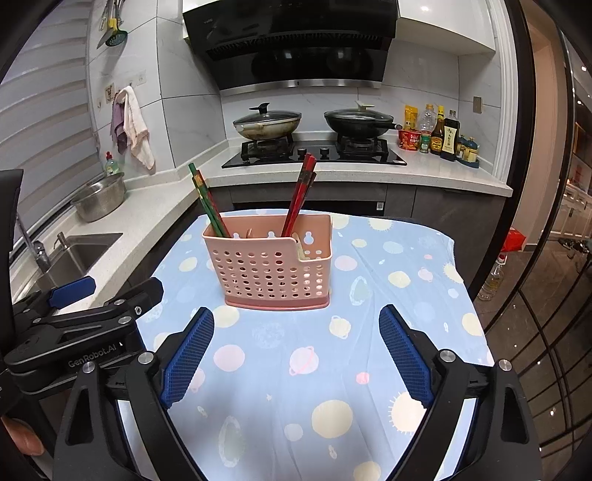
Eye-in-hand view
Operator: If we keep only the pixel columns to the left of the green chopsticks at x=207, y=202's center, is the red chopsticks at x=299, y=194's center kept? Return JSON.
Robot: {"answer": "no"}
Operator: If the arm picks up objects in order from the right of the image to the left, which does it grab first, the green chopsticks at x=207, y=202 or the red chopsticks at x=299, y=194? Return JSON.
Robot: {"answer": "the red chopsticks"}
